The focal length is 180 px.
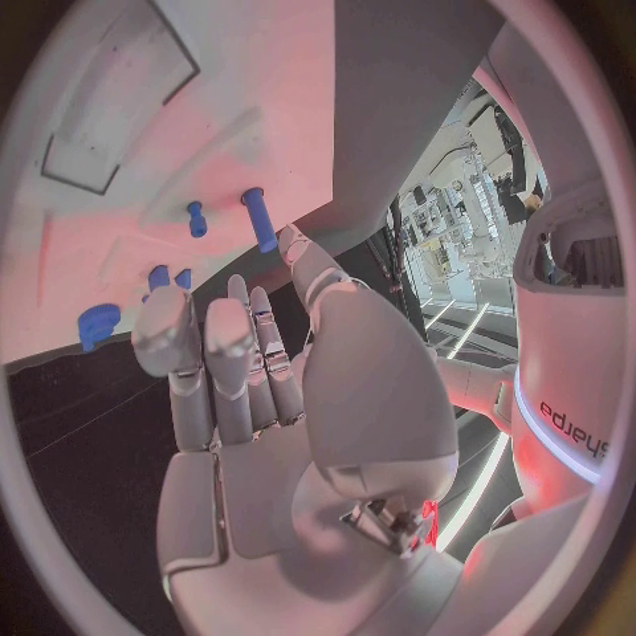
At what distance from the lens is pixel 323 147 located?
13.0 cm

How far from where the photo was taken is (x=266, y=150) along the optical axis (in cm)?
10.5

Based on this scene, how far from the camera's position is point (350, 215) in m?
0.327

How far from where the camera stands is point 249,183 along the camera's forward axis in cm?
12.6

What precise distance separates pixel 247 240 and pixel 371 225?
391 mm

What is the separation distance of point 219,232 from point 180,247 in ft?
0.136

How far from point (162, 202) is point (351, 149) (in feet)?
0.557

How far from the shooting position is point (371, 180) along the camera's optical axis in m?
0.226

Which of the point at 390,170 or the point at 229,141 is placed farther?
the point at 390,170

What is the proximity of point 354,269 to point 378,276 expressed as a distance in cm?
10.6

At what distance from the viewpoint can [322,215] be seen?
26.6 centimetres

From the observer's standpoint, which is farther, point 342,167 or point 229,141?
point 342,167

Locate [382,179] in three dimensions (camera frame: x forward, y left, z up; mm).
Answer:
(235, -109, 172)

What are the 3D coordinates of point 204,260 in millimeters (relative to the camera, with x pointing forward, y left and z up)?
(195, 134, 57)

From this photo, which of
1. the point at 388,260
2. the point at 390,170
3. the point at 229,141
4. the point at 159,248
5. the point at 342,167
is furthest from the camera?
the point at 388,260

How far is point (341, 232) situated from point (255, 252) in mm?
223

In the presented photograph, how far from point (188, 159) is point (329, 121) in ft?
0.332

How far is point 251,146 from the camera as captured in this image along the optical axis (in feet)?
0.313

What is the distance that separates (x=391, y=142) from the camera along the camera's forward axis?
15.4cm

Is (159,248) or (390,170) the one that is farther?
(390,170)

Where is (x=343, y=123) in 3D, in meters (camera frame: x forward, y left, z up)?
(0.112, -0.026, 0.126)

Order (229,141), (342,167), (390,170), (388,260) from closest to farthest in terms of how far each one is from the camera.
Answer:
(229,141), (342,167), (390,170), (388,260)

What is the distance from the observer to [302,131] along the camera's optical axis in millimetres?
104
